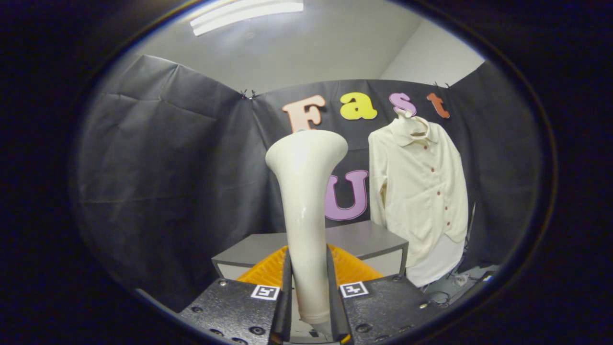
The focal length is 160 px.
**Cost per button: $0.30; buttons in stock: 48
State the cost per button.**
Each button costs $0.30.

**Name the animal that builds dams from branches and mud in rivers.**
The beaver

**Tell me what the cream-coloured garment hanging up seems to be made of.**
It seems to be made of fabric.

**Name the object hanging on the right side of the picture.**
It is a cream-coloured button-up shirt.

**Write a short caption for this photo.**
Gripper holding a white vase-like object

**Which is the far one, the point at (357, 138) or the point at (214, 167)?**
the point at (357, 138)

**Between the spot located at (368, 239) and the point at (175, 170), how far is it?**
67.2 centimeters

